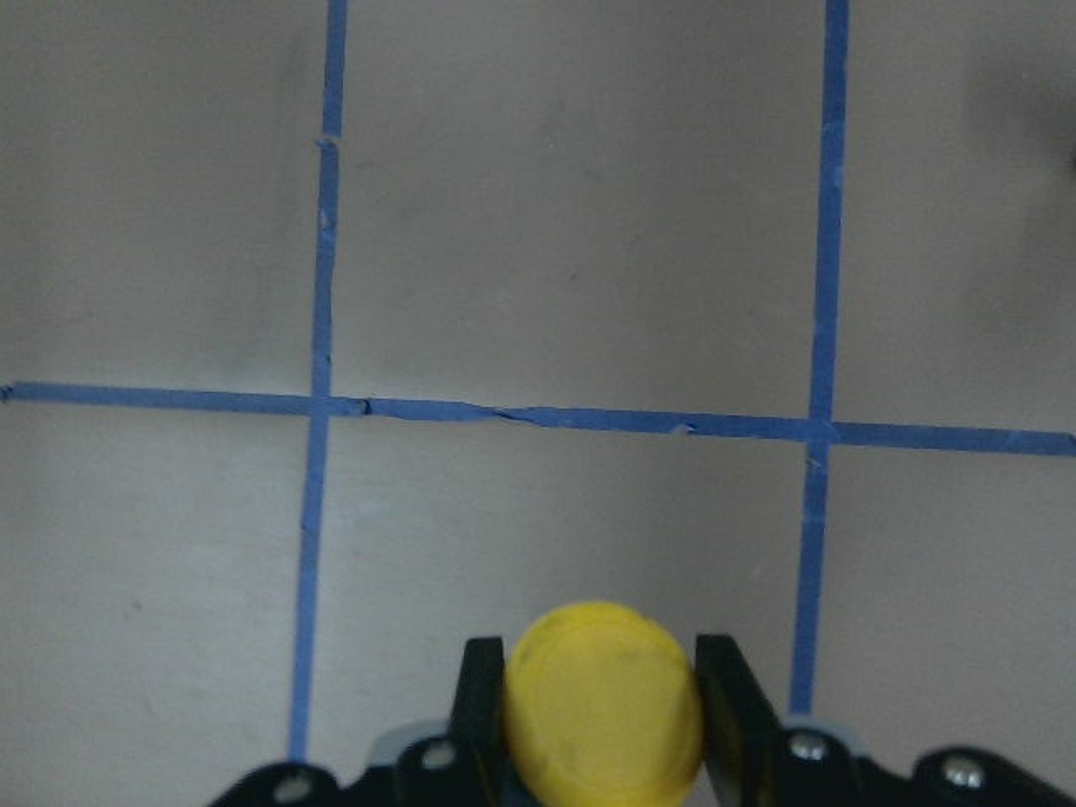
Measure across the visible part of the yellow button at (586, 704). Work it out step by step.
Actual size ~ 3.5 cm
Edges: (505, 704), (698, 704)
Size in the image = 698 - 505 = 193 px
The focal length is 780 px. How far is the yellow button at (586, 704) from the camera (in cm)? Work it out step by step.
Depth = focal length * actual size / size in the image = 780 * 3.5 / 193 = 14.1 cm
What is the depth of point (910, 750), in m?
0.346
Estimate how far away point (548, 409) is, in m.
0.372
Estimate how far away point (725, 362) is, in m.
0.358
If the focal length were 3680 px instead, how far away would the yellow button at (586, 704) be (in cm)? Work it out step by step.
Depth = focal length * actual size / size in the image = 3680 * 3.5 / 193 = 66.7 cm
